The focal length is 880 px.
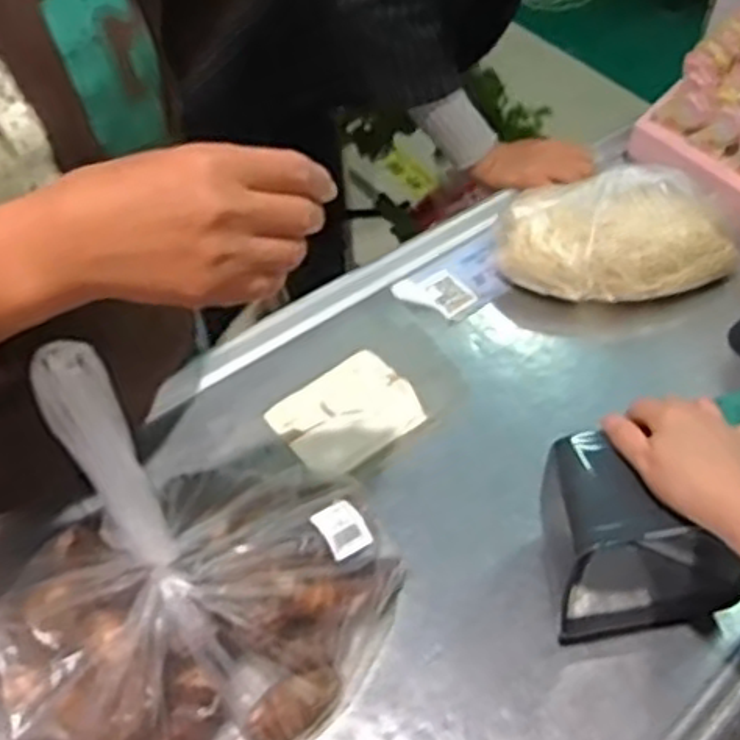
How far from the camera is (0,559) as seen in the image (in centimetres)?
76.3

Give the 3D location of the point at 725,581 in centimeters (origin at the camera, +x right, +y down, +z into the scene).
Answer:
(27.5, 16.3, 66.4)

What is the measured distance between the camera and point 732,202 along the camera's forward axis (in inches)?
36.86

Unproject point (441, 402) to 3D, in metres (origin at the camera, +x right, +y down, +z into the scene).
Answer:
(0.068, 0.027, 0.811)

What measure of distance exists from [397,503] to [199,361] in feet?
0.77

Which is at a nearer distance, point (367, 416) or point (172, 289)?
point (172, 289)

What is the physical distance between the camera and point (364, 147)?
1532 millimetres

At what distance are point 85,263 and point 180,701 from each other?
0.30 metres

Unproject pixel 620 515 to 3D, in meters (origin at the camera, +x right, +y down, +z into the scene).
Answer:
(0.167, 0.096, 0.577)

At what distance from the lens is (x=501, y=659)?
2.187 feet

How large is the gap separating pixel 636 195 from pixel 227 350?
42.5cm

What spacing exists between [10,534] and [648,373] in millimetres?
561

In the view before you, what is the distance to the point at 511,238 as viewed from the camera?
872 mm

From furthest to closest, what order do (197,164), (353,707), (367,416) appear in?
(367,416)
(353,707)
(197,164)

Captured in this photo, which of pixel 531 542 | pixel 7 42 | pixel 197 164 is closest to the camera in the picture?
pixel 197 164

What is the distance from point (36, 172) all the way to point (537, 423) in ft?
1.51

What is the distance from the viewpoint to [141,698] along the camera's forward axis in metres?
0.61

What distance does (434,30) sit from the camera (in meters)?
0.90

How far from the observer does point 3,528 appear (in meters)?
0.76

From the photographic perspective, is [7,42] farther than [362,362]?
No

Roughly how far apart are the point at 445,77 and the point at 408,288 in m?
0.24

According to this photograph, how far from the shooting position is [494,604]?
69.6 centimetres

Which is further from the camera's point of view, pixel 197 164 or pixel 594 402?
pixel 594 402
